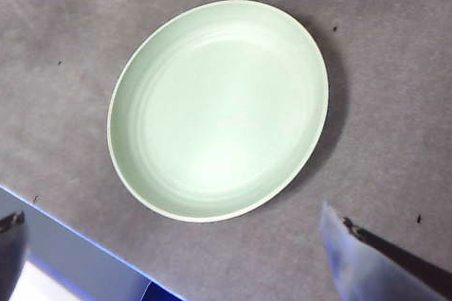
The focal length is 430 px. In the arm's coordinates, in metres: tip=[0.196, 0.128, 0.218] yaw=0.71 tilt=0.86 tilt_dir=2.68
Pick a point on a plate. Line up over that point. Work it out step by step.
Plate: pixel (217, 109)
Where the gripper would land: (295, 283)
Error right in the picture ≈ -0.052 m
Error up in the picture ≈ 0.147 m
Picture right, in the arm's axes = (cos(yaw), sin(yaw)) = (cos(0.71), sin(0.71)) = (0.758, 0.652)
Picture up, in the arm's axes = (-sin(yaw), cos(yaw)) = (-0.652, 0.758)
Move = error right × picture right + error up × picture up = -0.052 × (0.758, 0.652) + 0.147 × (-0.652, 0.758) = (-0.135, 0.078) m
New position = tip + move = (0.196, 0.128) + (-0.135, 0.078) = (0.061, 0.206) m
Distance to move = √((-0.135)² + 0.078²) = 0.156 m
Lined up already (within 0.02 m)? 0.156 ≥ 0.02, so no
